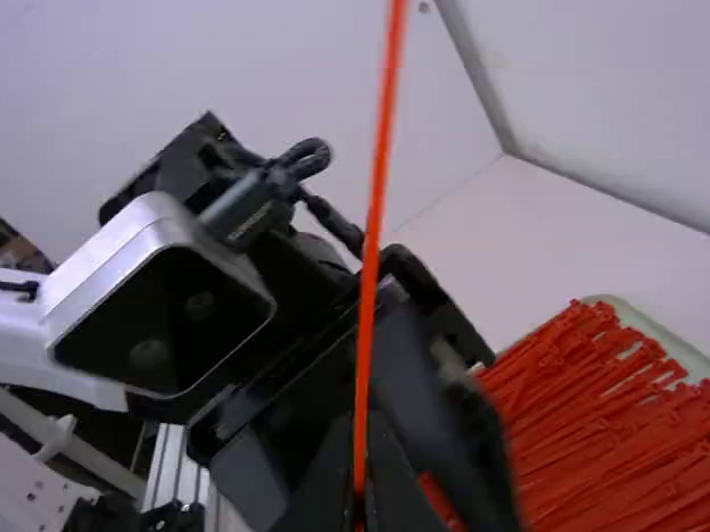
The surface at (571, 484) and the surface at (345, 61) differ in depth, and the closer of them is the surface at (571, 484).
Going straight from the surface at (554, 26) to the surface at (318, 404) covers 59.9 centimeters.
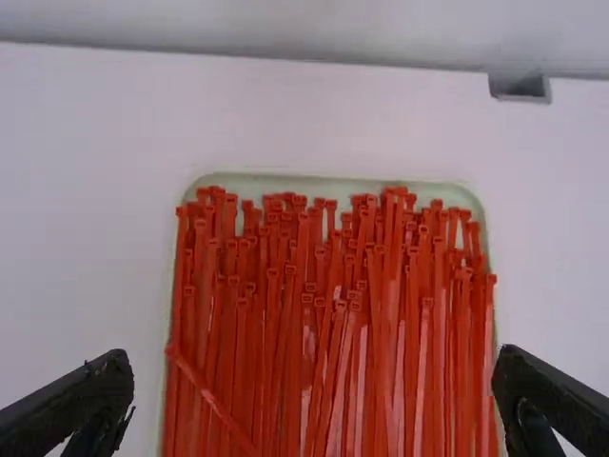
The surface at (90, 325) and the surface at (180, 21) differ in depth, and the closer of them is the surface at (90, 325).
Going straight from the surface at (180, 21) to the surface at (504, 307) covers 39.3 centimeters.
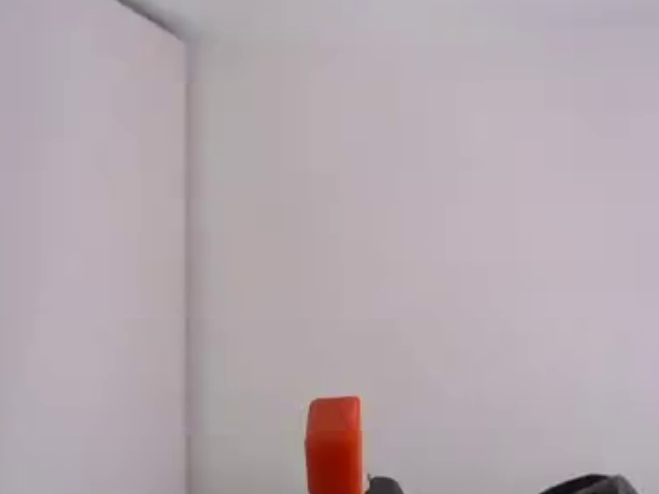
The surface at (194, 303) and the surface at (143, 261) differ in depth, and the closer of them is the surface at (143, 261).
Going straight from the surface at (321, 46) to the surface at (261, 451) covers 56.6 centimeters.
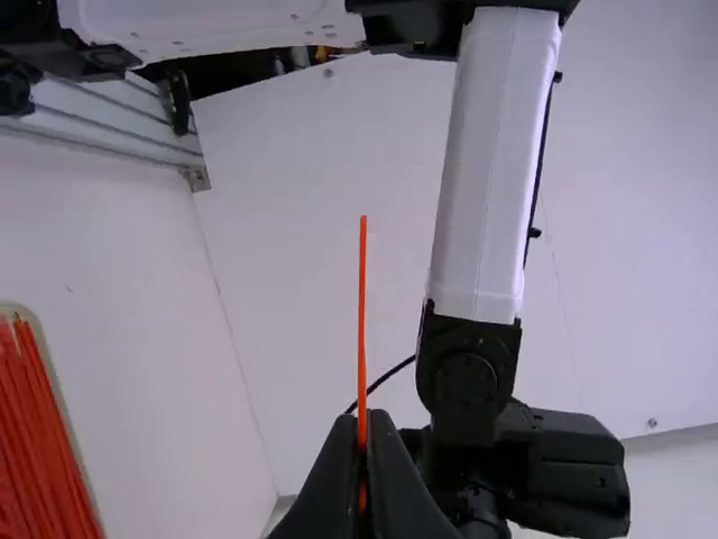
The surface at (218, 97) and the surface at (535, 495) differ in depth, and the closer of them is the surface at (535, 495).
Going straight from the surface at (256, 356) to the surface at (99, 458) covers 38.7 centimeters.
